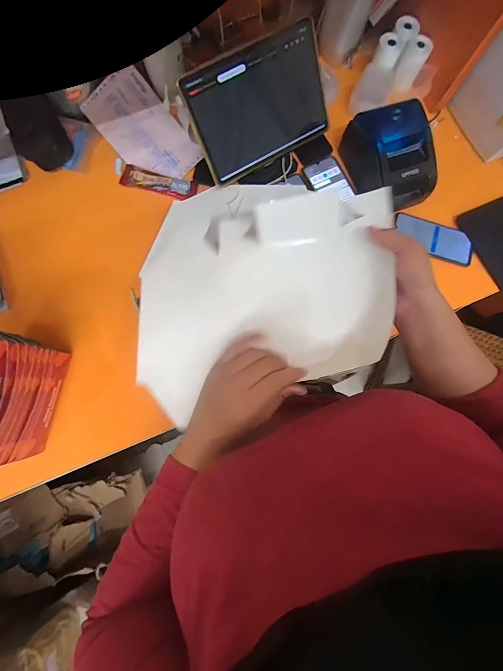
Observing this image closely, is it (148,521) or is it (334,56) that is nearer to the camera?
(148,521)

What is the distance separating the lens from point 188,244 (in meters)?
0.432

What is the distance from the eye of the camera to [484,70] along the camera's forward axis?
1.860 feet

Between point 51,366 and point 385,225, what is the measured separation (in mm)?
544

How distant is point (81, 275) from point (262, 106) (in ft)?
1.738

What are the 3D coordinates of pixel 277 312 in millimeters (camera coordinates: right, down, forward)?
(34, -31, 391)

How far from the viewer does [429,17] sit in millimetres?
595

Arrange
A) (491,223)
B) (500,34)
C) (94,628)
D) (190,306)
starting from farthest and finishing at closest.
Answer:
(491,223)
(500,34)
(190,306)
(94,628)

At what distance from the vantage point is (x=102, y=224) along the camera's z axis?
0.680 meters

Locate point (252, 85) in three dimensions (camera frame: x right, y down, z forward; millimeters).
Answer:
(1, -446, 520)

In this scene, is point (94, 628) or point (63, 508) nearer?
point (94, 628)

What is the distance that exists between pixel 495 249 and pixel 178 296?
53.47 inches

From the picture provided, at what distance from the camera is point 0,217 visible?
57.9 cm

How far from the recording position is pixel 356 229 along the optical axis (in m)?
0.363

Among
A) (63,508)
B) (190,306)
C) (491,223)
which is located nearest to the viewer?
(190,306)

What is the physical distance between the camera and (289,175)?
0.611 m

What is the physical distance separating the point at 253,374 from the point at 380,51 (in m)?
0.766

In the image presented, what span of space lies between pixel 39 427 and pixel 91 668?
1.105ft

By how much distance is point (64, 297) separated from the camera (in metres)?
0.661

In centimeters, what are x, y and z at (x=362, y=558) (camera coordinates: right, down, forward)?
(7.5, 15.1, 19.7)

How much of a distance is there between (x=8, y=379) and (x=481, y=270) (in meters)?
0.822

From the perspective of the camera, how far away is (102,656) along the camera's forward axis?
0.855 ft
